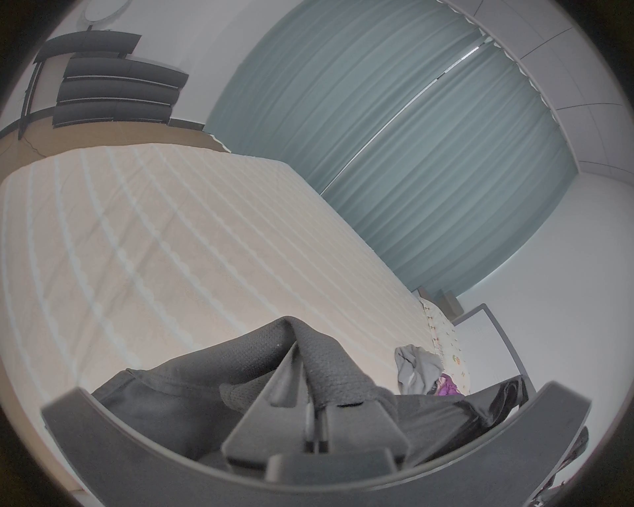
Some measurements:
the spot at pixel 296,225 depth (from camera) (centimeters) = 64
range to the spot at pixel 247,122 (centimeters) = 137
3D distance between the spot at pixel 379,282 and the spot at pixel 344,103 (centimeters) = 139
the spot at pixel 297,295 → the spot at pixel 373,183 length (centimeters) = 125
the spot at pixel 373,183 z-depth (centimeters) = 131
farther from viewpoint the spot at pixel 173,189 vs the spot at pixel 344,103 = spot at pixel 344,103
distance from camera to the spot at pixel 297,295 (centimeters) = 41
